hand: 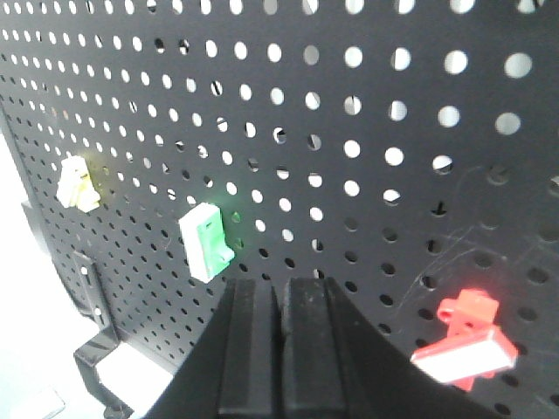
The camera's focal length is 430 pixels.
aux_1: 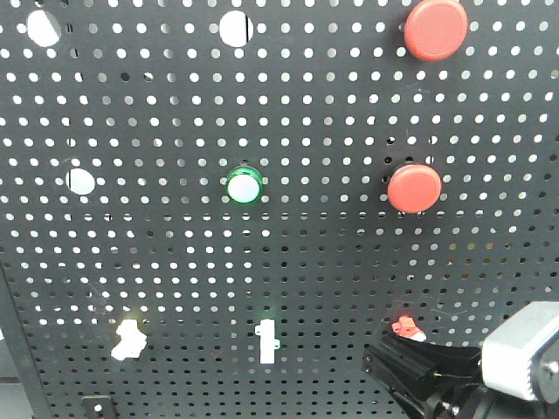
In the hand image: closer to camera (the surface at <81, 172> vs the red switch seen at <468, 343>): the red switch seen at <468, 343>
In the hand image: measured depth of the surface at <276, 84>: 17.0 cm
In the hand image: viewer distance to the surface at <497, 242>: 15.2 cm
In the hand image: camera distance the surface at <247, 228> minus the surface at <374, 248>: 4.0 cm
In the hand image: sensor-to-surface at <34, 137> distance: 32.8 cm
